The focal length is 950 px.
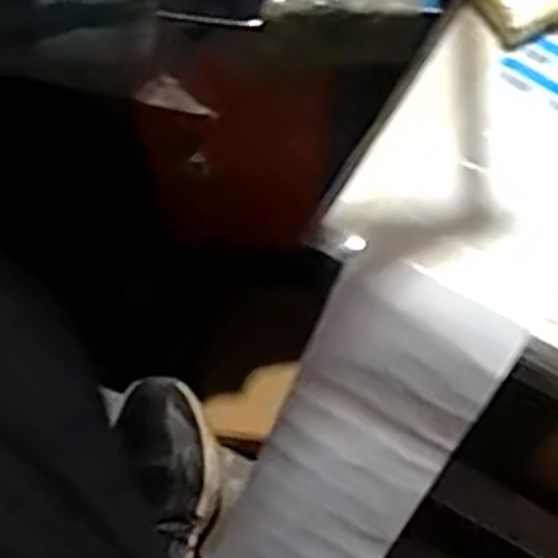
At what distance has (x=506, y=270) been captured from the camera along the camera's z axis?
543 mm

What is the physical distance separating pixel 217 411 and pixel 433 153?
548mm

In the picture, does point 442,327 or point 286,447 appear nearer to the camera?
point 442,327

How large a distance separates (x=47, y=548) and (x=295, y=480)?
7.97 inches

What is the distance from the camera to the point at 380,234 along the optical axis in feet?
1.826

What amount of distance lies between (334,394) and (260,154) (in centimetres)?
37.1

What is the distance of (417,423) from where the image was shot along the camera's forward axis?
58.6 cm

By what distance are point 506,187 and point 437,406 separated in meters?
0.139

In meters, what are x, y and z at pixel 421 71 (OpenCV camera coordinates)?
(0.092, -0.135, 0.604)

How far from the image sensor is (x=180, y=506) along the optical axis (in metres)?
0.866

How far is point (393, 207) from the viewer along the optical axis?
56.2cm

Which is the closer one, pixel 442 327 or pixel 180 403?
pixel 442 327

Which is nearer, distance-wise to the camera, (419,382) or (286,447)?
(419,382)

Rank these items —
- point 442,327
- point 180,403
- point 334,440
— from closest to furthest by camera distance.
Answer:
point 442,327
point 334,440
point 180,403

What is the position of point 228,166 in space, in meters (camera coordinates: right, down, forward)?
(-0.048, -0.108, 0.912)

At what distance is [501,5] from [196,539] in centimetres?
56.0

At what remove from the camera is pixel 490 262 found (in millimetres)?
544

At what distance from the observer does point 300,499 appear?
667mm

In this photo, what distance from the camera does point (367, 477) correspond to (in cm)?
62.9

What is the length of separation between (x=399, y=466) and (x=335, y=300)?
0.126m

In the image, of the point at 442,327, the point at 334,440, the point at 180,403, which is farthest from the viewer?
the point at 180,403

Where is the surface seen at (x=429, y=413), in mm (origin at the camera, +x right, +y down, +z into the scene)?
(92, 82, 576)

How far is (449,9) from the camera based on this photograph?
0.629 metres
